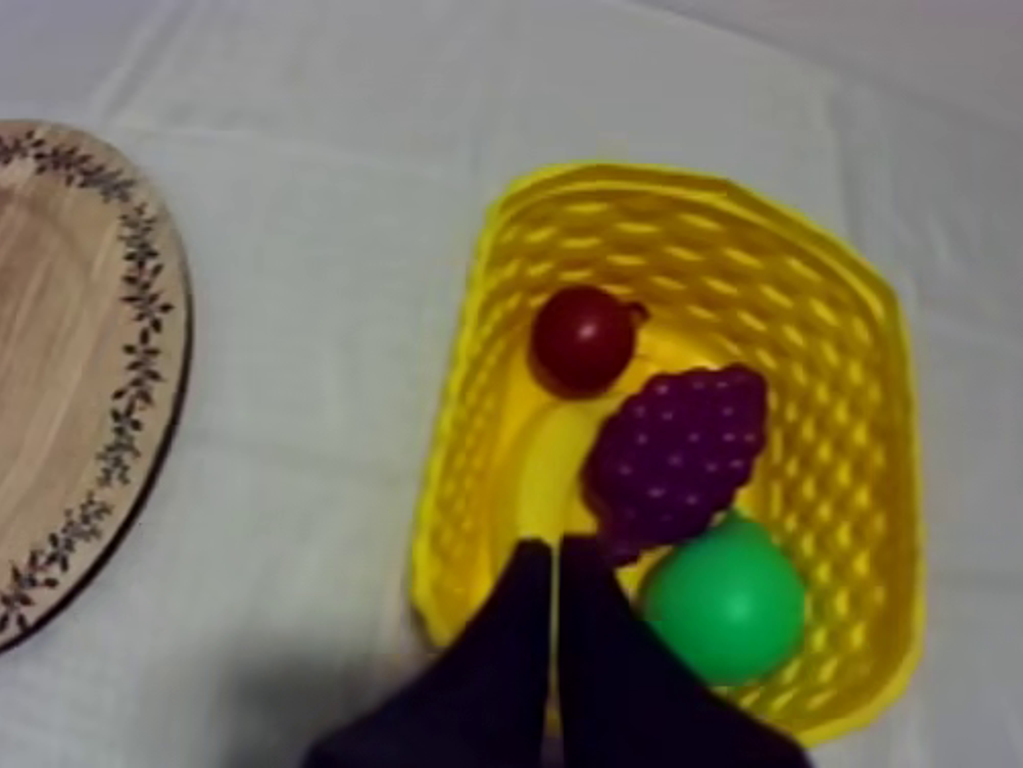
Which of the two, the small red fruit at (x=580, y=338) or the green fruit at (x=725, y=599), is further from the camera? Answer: small red fruit
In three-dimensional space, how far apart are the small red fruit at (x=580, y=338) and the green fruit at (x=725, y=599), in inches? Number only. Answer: 4.9
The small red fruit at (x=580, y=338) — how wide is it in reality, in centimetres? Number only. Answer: 4.4
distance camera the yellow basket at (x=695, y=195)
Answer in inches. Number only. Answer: 12.4
